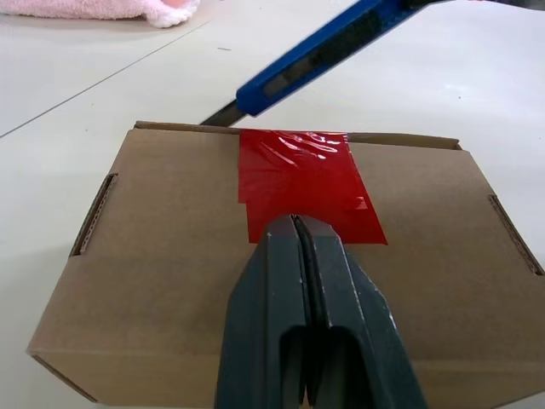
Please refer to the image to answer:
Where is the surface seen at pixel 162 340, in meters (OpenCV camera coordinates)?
(-0.026, 0.032, 0.079)

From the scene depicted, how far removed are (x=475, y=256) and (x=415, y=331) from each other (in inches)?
1.43

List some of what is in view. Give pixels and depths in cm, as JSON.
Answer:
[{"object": "tape", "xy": [302, 182], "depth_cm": 12.0}]

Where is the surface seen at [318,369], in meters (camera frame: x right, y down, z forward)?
(0.009, 0.031, 0.062)

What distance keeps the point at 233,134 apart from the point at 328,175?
43 mm

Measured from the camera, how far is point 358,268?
7.1 cm

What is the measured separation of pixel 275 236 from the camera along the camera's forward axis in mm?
80

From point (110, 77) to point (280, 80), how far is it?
0.20 m

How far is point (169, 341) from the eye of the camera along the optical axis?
0.08 metres

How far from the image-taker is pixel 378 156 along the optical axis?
0.13 meters

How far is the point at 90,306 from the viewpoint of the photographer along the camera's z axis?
84 mm

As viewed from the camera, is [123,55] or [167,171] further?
[123,55]

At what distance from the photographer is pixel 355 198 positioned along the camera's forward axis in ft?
0.38

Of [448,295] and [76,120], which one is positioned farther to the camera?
[76,120]

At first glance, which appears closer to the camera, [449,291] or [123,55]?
[449,291]

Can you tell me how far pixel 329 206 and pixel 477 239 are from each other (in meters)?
0.05

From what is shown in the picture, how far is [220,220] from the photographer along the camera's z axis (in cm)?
10.7

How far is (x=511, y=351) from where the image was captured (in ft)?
0.27
